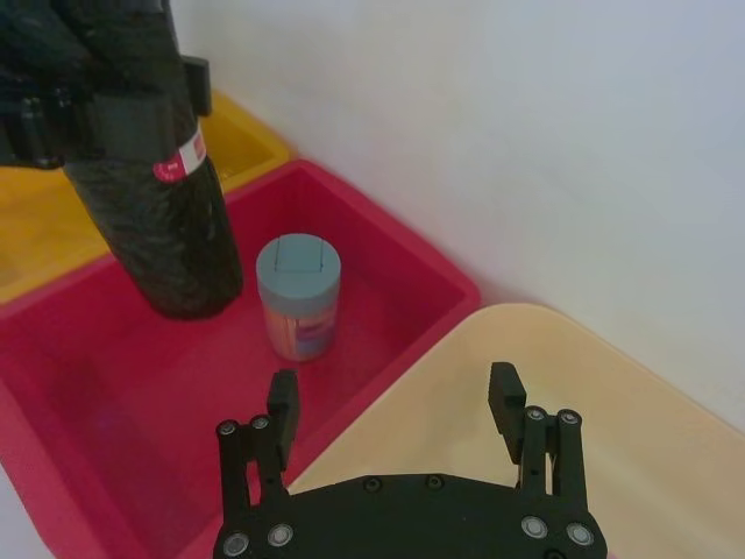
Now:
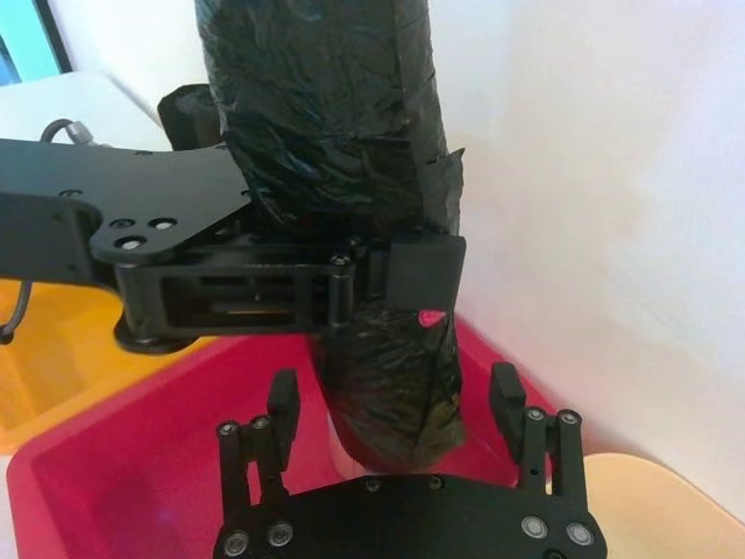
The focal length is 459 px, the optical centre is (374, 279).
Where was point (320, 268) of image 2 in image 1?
moved
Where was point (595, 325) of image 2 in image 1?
[494, 187]
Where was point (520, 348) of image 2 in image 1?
[438, 224]
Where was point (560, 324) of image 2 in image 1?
[467, 192]
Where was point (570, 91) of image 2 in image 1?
out of view
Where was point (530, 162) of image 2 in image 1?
[425, 33]
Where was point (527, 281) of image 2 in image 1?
[436, 155]
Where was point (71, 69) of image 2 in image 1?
out of view
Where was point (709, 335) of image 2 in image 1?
[580, 174]
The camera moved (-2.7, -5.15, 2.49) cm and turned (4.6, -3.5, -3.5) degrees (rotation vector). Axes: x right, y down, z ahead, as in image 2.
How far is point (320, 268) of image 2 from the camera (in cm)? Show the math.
Match in image 1: it moved, so can't triangulate
Depth by eye ~ 10.1 cm
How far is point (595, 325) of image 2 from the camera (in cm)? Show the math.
Match in image 1: (494, 187)
Lens distortion: small
Corrected for the turn = (494, 187) rotated by (-4.6, 3.5, 3.5) degrees = (527, 232)
Parallax in y = 232 - 325 = -93 px
Pixels from centre = 232 - 279 = -47 px
Depth = (focal length * move down - pixels from centre * move ahead) / parallax = (459 * (-5.15) - (-47) * 2.49) / (-93) = (-2363.85 - (-117.03)) / (-93) = -2246.82 / (-93) = 24.2 cm
